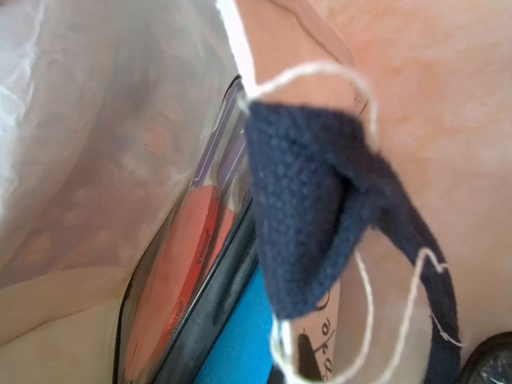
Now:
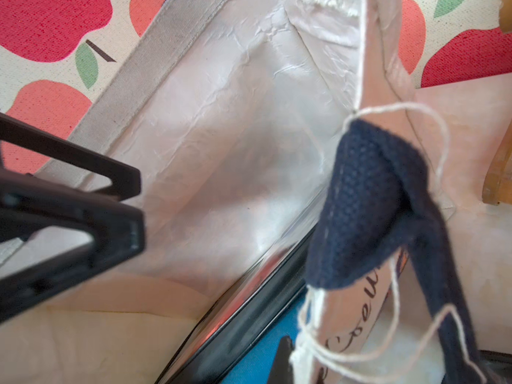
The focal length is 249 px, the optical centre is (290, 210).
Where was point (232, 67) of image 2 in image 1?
out of view
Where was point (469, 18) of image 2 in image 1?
out of view
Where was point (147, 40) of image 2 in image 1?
out of view
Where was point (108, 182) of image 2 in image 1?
moved
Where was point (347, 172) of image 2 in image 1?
moved
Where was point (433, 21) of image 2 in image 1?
out of view
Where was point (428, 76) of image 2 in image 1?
out of view
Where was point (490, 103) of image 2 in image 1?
out of view
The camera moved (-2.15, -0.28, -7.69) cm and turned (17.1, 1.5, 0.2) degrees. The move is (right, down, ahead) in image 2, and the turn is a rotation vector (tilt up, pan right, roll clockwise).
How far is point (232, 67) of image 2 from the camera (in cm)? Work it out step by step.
Same point in image 1: out of view, so can't triangulate
Depth ≈ 16.8 cm
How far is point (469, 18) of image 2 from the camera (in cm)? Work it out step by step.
Same point in image 1: out of view, so can't triangulate
Depth ≈ 34.4 cm
